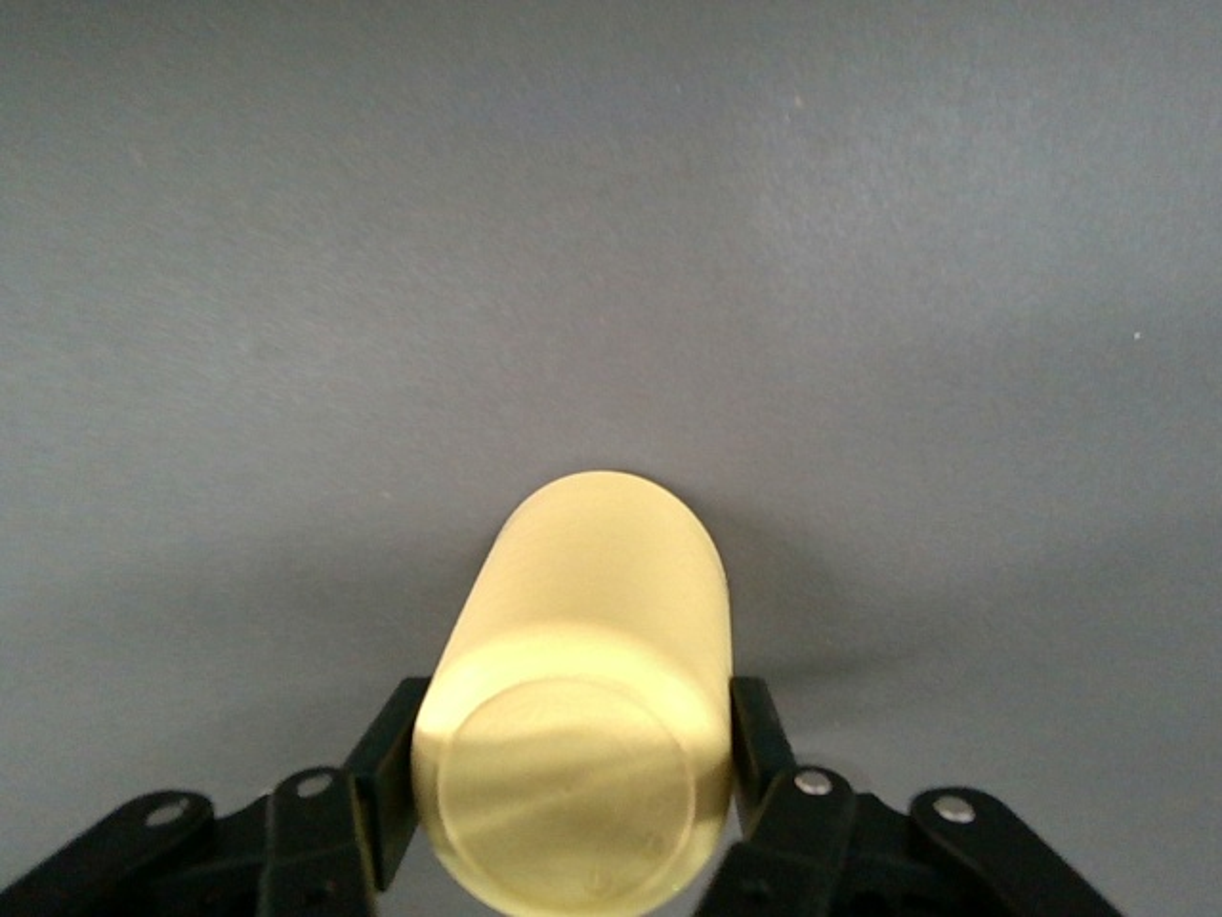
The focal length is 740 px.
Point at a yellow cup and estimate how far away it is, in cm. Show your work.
Location: (569, 746)
Endpoints: (428, 694), (726, 694)
Size in the image = 726 - 428 = 298 px
Real size ≈ 5.4 cm
Depth = focal length * real size / size in the image = 740 * 5.4 / 298 = 13.4 cm
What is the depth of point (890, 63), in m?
0.188
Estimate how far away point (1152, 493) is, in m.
0.202
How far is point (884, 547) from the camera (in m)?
0.205
